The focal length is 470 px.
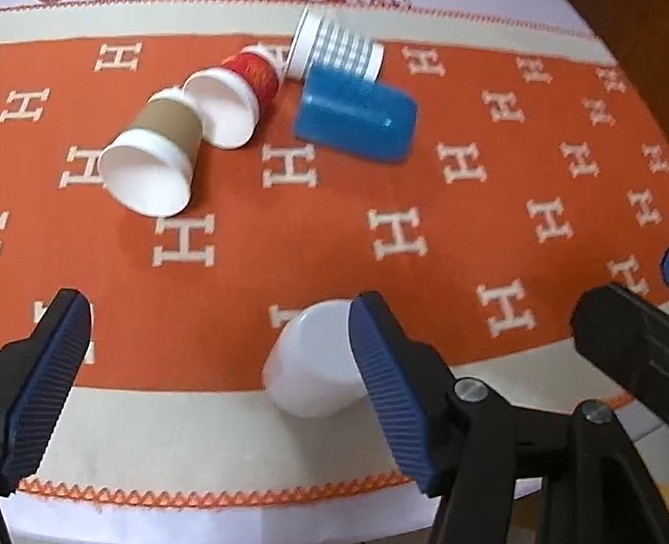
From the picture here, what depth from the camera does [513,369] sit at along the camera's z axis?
37.2 centimetres

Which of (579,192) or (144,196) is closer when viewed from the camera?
(144,196)

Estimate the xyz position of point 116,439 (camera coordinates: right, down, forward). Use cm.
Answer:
(-13.8, 12.1, 28.2)

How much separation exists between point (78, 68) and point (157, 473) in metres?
0.404

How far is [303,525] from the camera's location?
11.41 inches

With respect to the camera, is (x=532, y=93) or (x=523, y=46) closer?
(x=532, y=93)

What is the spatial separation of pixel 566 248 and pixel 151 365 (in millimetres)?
395

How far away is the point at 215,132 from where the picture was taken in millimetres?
389

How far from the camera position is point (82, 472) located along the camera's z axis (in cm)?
26.5

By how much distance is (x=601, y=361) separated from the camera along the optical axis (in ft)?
0.333

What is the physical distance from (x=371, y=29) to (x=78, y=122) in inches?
14.51

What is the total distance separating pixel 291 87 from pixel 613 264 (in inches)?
15.73

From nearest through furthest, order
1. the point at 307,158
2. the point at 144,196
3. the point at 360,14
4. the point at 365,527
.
the point at 365,527 < the point at 144,196 < the point at 307,158 < the point at 360,14

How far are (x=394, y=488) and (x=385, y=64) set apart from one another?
1.417 ft

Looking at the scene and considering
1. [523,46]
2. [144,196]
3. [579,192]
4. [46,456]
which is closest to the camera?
[46,456]

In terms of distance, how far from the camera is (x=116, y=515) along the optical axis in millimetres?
260

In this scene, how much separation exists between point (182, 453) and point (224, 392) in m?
0.053

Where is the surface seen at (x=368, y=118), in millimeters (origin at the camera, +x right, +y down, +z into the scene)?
(32, -130, 390)

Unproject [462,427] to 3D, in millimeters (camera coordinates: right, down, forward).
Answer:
(26, 30, 85)

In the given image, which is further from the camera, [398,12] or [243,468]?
[398,12]

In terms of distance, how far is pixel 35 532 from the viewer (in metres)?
0.237

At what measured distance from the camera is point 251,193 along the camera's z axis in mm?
387

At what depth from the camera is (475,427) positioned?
3.22 inches
